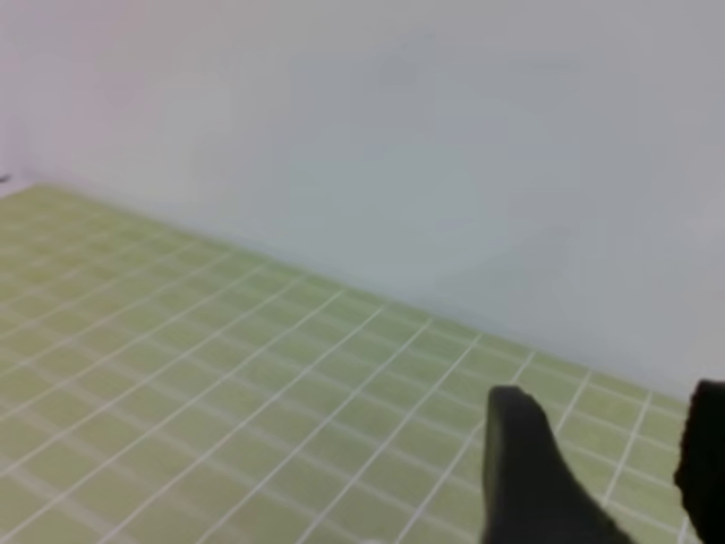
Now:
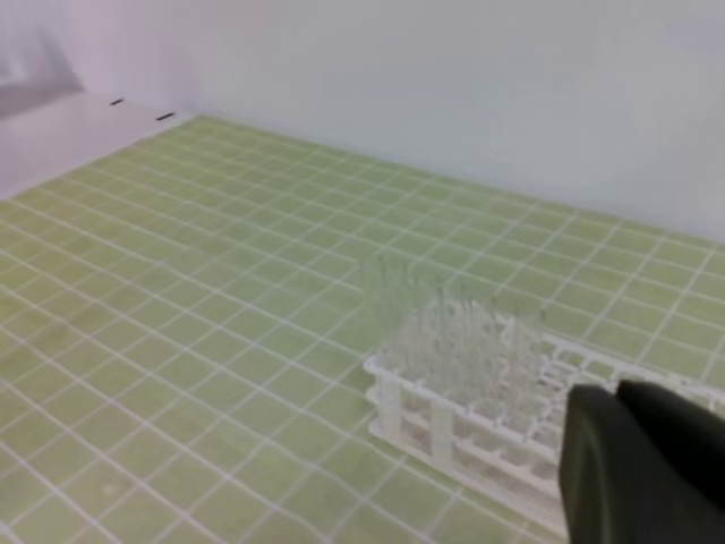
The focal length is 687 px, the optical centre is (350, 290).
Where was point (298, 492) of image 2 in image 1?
out of view
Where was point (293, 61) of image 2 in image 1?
[164, 129]
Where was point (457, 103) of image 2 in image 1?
[372, 203]
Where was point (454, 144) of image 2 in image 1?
[367, 252]
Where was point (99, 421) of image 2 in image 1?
out of view
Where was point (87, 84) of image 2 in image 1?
out of view
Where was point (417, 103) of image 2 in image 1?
[321, 197]
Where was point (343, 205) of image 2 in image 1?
[216, 328]
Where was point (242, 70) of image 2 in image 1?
[98, 134]
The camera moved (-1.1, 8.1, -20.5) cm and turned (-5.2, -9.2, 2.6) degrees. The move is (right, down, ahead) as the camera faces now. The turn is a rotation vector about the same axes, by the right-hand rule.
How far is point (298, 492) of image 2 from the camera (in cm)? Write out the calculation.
Match in image 1: out of view, so can't triangulate
Estimated depth ≈ 47.3 cm
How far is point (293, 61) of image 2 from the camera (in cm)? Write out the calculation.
Match in image 1: (164, 129)
Lens distortion: small
Corrected for the turn = (164, 129) rotated by (5.2, 9.2, -2.6) degrees = (267, 74)
Disparity in x = 267 - 293 = -26 px
Pixels from centre = 267 - 350 = -83 px
Depth = (focal length × move right - pixels from centre × move ahead) / disparity = (687 × (-1.1) - (-83) × (-20.5)) / (-26) = (-755.7 - 1701.5) / (-26) = -2457.2 / (-26) = 94.5 cm
